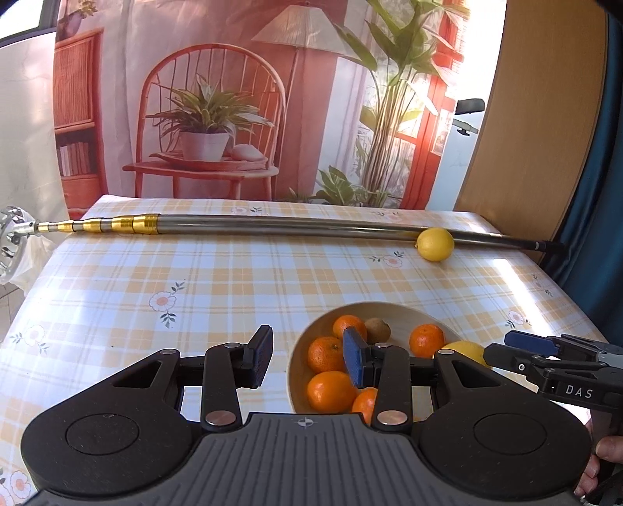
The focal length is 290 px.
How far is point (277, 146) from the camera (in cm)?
76.0
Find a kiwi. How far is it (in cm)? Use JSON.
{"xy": [377, 329], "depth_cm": 27.6}
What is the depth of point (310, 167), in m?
0.815
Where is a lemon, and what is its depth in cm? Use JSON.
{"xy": [435, 244], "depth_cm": 41.8}
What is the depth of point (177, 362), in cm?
8.6
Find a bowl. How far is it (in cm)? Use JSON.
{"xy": [296, 362], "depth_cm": 23.3}
